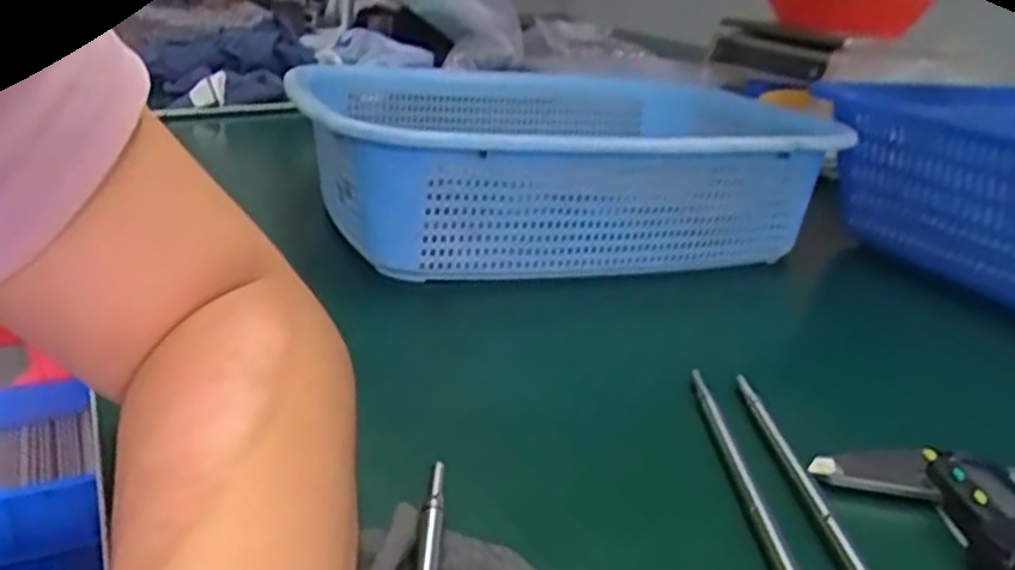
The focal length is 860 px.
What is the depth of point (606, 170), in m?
0.509
